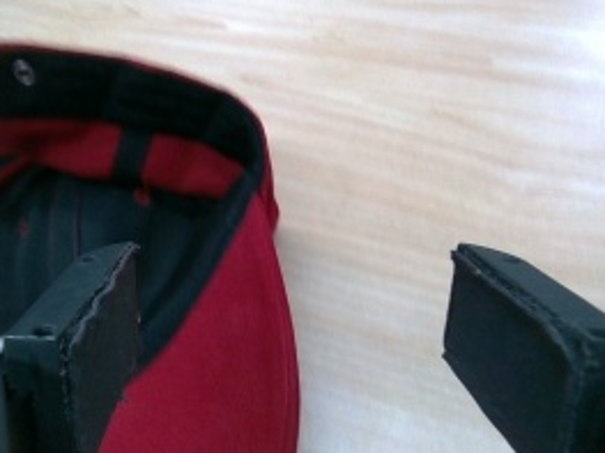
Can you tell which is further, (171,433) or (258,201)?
(258,201)

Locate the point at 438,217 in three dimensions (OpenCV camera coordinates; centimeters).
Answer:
(6.2, -0.4, 24.0)

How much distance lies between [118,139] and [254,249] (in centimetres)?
8.3

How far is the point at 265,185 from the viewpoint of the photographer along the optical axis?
19.1 centimetres

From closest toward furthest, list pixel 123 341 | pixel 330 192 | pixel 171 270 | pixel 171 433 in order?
pixel 123 341 → pixel 171 433 → pixel 171 270 → pixel 330 192

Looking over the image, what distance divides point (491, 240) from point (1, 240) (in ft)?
0.73

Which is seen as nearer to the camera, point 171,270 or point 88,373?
point 88,373

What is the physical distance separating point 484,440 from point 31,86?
0.21 meters

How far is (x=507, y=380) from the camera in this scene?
0.280 ft

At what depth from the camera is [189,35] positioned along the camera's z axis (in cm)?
34.1

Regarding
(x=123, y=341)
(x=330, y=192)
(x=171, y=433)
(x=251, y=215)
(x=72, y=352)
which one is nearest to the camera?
(x=72, y=352)

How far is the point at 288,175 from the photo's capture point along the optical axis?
257 millimetres

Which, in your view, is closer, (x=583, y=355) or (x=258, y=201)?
(x=583, y=355)

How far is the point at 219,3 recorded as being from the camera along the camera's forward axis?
36.8cm

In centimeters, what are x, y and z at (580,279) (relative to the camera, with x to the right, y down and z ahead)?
(11.4, 2.2, 21.9)

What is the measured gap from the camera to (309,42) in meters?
0.33

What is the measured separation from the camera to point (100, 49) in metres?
0.33

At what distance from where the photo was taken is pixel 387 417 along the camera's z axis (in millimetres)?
181

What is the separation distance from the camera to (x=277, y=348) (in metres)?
0.16

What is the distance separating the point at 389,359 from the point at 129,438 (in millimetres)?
100

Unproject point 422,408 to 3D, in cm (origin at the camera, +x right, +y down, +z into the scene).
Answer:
(4.3, 6.6, 18.3)

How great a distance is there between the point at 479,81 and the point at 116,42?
0.24 metres
